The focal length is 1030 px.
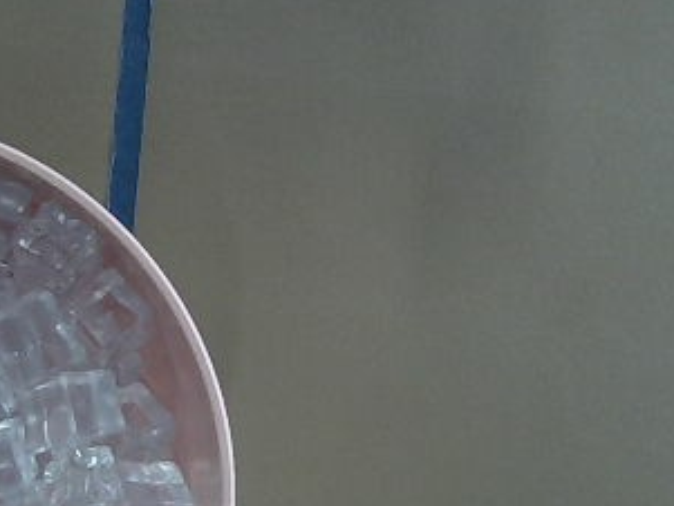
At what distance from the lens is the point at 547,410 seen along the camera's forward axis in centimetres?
38.3

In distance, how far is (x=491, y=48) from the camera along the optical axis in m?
0.380

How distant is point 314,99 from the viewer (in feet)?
1.219

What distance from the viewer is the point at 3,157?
10.38 inches

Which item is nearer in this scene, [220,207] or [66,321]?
[66,321]

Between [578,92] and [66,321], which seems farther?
[578,92]

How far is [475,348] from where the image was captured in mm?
379

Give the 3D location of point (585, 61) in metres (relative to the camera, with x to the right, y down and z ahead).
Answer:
(0.086, -0.066, 0.385)

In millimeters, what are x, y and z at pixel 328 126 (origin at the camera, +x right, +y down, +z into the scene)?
(-4, -44, 372)

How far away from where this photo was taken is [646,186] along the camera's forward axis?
38.8 cm

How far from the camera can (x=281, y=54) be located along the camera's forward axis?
370 mm

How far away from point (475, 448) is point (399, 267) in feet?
0.235

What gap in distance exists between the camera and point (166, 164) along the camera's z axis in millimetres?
364

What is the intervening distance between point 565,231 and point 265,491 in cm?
14.2

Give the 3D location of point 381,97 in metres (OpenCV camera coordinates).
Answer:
(0.015, -0.054, 0.375)

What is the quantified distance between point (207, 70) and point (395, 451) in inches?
5.94

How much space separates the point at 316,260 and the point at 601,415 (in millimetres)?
118

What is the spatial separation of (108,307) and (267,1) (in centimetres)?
12.9

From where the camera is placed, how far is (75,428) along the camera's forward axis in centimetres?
30.4

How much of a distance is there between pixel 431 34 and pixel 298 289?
100mm
